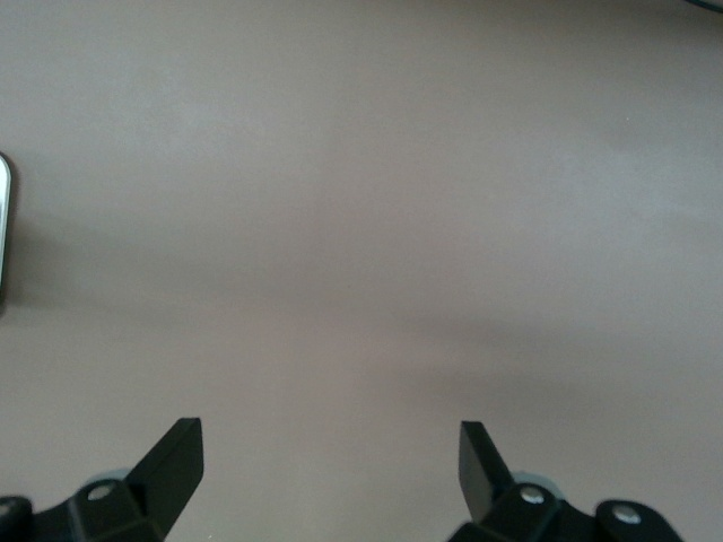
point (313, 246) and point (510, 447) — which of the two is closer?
point (313, 246)

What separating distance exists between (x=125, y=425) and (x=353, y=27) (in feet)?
1.90

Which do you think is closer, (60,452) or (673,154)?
(673,154)

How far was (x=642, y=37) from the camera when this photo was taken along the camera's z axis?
519mm

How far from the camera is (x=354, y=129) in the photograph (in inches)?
20.68

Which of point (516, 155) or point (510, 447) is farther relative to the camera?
point (510, 447)

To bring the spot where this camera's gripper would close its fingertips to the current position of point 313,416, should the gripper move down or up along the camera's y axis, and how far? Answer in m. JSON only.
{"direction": "down", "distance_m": 0.131}

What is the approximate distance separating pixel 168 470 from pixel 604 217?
574 mm

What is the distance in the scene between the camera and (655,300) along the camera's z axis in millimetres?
571

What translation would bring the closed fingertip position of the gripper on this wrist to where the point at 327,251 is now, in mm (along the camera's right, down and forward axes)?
(-36, -87, 383)

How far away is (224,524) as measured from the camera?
60.2 cm

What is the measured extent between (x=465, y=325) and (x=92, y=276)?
47.8 centimetres

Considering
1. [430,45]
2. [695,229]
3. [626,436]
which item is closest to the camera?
[430,45]

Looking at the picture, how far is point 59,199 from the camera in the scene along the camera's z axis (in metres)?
0.53

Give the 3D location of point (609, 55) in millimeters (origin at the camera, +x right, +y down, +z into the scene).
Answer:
(295, -261, 521)

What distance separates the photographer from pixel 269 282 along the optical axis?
21.70 inches

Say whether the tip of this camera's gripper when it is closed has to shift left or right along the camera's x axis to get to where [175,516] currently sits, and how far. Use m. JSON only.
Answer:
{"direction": "left", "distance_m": 0.046}

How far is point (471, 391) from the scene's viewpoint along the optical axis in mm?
582

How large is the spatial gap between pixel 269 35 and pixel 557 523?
1.801 feet

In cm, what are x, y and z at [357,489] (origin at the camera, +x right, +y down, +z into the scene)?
(-0.9, 29.9, 60.0)

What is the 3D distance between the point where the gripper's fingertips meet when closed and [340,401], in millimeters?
430

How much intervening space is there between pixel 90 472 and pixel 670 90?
2.930 feet

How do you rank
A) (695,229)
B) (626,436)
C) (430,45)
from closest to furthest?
(430,45) → (695,229) → (626,436)

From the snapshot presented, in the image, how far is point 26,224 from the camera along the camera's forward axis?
1.741 feet

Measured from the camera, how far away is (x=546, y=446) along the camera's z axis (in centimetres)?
59.8

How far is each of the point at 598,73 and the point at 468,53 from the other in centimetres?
16.1

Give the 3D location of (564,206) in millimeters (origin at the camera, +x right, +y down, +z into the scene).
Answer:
(252, -84, 548)
